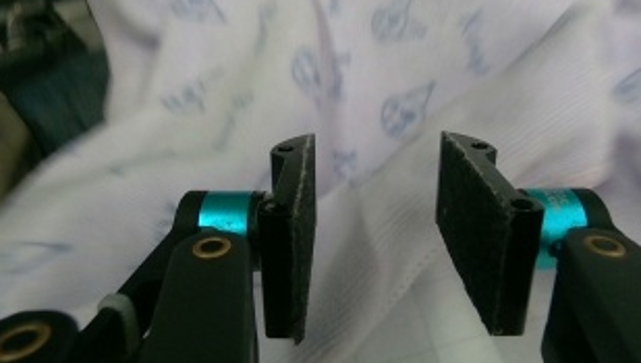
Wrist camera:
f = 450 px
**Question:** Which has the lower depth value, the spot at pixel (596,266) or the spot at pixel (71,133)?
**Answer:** the spot at pixel (596,266)

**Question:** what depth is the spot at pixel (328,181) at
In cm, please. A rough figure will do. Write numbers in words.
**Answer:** seventeen centimetres

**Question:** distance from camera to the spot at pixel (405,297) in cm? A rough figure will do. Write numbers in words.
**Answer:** thirteen centimetres

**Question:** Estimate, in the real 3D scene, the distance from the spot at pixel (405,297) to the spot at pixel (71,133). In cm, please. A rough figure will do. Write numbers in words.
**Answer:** twenty-eight centimetres

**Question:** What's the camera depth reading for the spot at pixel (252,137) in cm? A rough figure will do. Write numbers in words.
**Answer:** eighteen centimetres

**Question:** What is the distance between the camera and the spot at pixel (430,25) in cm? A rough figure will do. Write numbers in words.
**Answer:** twenty centimetres

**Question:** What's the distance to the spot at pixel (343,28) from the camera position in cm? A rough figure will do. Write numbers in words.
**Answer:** twenty-one centimetres

